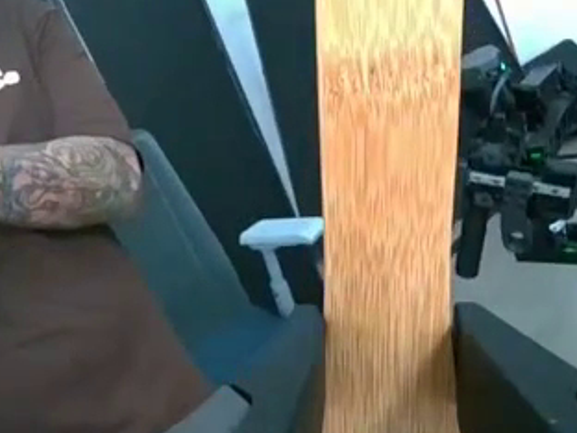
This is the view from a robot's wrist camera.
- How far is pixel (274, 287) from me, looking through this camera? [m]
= 1.709
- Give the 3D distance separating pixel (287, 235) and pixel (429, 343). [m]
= 1.461
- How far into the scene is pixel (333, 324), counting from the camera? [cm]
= 9.9
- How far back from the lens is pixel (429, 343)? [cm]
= 9.8
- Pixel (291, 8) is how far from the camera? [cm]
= 321.6
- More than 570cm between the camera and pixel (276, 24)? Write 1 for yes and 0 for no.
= 0
